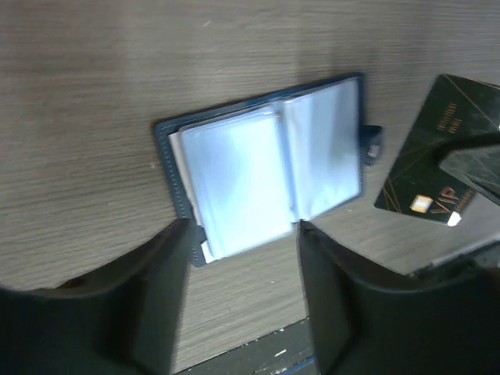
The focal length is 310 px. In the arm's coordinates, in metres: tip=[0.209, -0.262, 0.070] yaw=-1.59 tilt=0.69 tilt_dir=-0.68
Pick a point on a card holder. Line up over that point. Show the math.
Card holder: pixel (294, 164)
Spot straight below the gripper: (206, 192)
Gap right in the image: about 0.064 m
Gap up in the image: about 0.011 m
Image right, in the arm's axes = (cos(yaw), sin(yaw)) = (cos(-1.59), sin(-1.59)) = (-0.019, -1.000)
Image up, in the arm's axes = (-sin(yaw), cos(yaw)) = (1.000, -0.019)
Move = gap right * image right + gap up * image up = 0.064 * (-0.019, -1.000) + 0.011 * (1.000, -0.019) = (0.010, -0.064) m
New position = tip + move = (0.209, -0.262) + (0.010, -0.064) = (0.219, -0.326) m
Length of the move = sqrt(0.010^2 + (-0.064)^2) = 0.065 m
Lined up already (within 0.02 m)? 0.065 >= 0.02, so no
